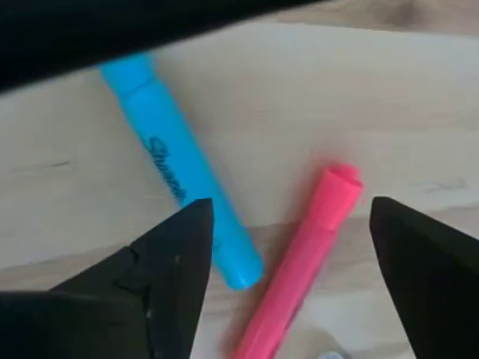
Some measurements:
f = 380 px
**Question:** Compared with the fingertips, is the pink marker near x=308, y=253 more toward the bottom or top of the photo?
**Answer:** The pink marker near x=308, y=253 is nearer the bottom of the photo than the fingertips.

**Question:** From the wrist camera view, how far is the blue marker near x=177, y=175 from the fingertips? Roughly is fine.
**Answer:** Approximately 5 centimeters.

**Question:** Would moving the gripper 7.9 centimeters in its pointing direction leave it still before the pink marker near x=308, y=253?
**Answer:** No.

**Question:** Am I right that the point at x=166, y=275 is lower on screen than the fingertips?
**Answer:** Yes.

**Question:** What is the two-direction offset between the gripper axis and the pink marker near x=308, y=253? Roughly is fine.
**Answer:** Shift 1 centimeter right and 4 centimeters down.

